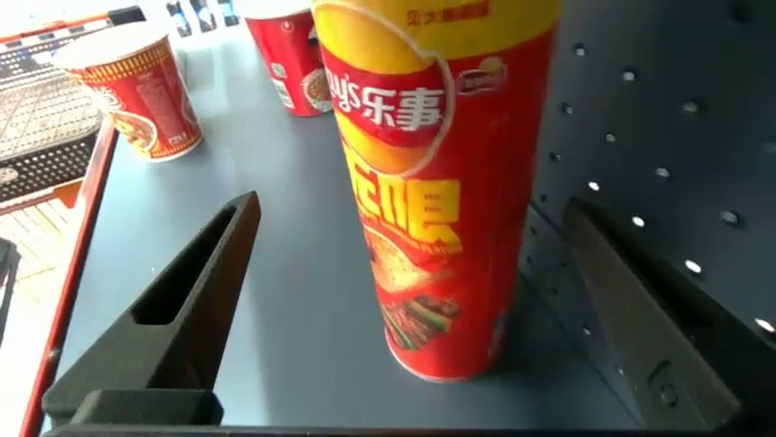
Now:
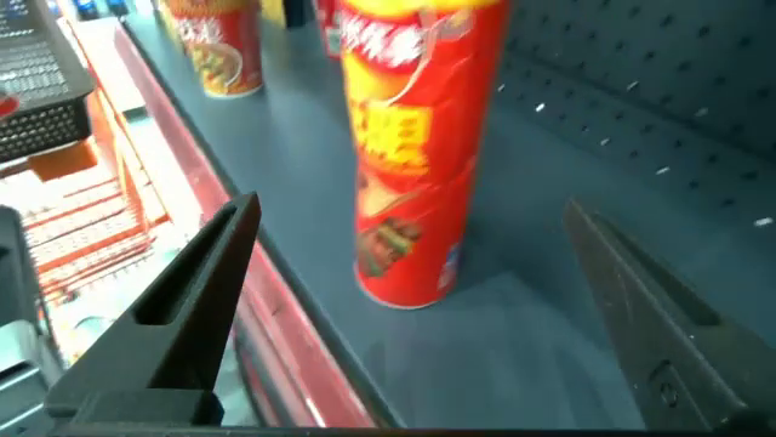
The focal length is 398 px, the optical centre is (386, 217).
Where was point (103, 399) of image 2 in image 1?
on the gripper
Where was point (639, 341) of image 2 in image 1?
on the gripper
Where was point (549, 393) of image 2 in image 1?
out of view
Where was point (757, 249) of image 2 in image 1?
out of view
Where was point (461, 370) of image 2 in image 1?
out of view
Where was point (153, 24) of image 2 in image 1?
hidden
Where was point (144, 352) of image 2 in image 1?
on the gripper
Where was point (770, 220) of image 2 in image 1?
out of view
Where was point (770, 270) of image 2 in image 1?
out of view
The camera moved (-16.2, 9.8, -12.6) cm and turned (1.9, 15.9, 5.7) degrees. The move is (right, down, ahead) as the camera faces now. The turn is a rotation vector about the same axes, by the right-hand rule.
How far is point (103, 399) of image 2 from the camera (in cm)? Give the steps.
Same point in image 1: it moves with the camera, so can't triangulate
Estimated depth ≈ 6.1 cm
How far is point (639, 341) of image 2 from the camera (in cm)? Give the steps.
Same point in image 1: it moves with the camera, so can't triangulate
Estimated depth ≈ 8.7 cm
